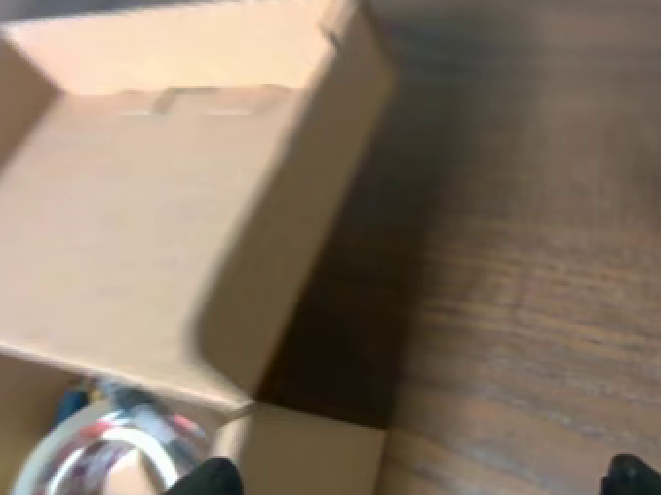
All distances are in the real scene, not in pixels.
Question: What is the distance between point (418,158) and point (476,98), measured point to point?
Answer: 3.9 cm.

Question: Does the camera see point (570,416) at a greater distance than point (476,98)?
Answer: No.

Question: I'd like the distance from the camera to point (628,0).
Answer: 26.4 cm.

